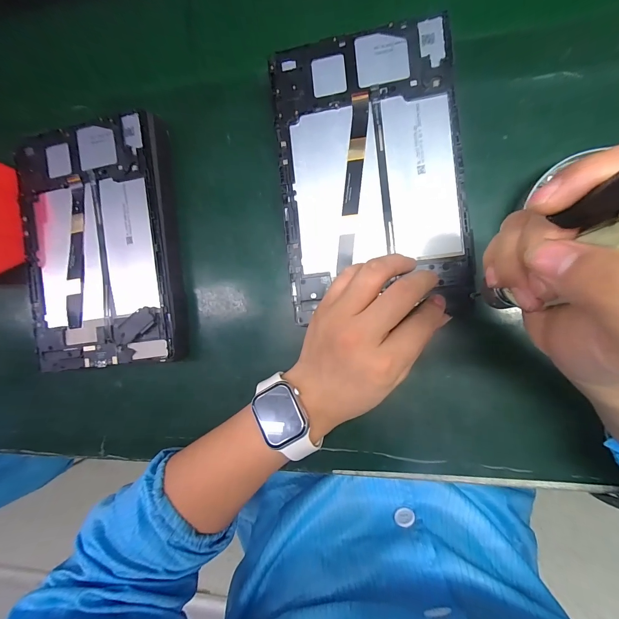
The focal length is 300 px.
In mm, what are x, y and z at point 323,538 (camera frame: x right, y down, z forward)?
(14, 230, 295)

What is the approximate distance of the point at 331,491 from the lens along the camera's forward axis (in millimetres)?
317

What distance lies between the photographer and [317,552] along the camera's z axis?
286 millimetres

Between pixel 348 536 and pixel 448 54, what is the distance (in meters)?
0.440

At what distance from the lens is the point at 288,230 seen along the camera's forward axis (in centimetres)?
26.2

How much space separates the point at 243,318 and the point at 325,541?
23.7cm

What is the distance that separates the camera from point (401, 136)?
0.248 meters

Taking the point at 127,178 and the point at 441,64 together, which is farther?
the point at 127,178

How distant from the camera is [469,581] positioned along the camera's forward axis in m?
0.246

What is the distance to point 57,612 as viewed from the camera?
0.204 metres

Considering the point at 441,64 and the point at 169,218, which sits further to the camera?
the point at 169,218

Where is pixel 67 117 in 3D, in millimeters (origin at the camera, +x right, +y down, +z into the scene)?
(-244, -194, 306)

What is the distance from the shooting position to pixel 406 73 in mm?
245

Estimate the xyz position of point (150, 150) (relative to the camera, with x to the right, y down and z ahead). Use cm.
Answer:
(-15.1, -15.1, 28.7)

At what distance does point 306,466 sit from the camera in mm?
287

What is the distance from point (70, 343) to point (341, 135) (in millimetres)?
321

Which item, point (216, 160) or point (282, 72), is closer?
point (282, 72)

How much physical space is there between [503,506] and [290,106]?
49.1 centimetres

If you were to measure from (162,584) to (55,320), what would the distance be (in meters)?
0.266

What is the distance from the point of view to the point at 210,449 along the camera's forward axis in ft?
0.826

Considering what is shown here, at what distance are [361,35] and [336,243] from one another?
0.173 meters
